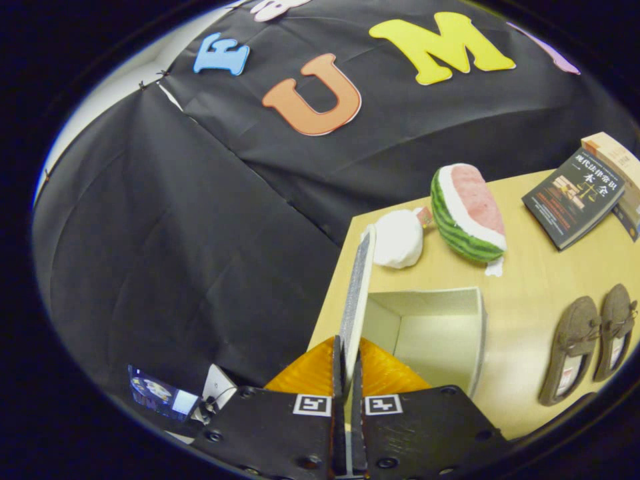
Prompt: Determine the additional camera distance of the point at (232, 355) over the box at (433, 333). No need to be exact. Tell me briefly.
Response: by 17 inches

